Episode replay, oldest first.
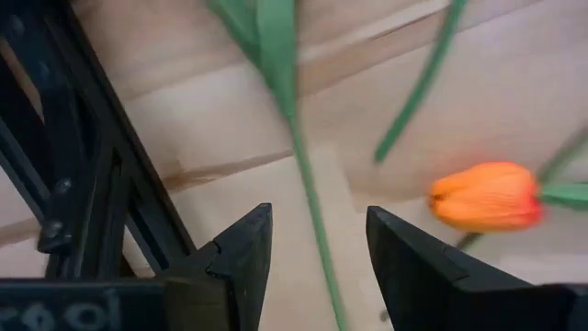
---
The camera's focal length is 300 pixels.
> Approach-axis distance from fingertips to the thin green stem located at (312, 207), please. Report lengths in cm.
5.6 cm
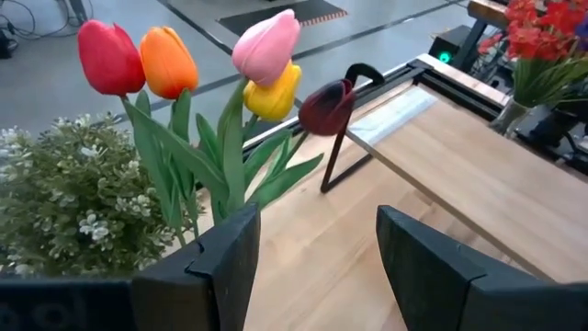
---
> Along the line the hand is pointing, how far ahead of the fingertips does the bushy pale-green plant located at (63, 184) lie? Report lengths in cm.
11.7 cm
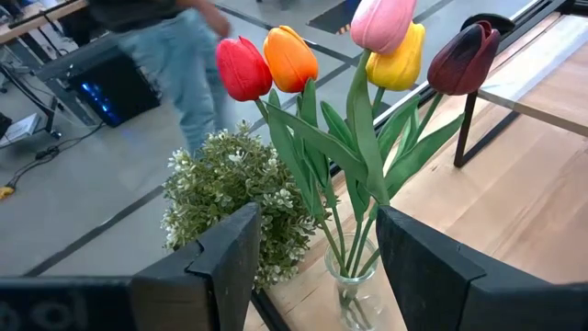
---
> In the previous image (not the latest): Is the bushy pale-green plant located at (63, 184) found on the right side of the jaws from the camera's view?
Nope
